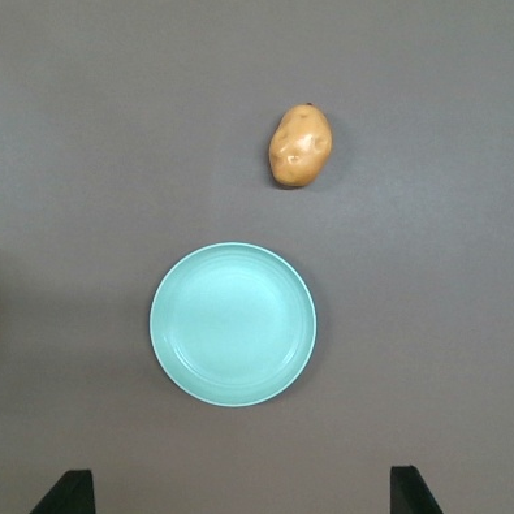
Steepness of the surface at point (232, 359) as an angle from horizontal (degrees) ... 1
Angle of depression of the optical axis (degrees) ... 87
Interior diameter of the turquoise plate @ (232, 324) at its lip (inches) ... 7
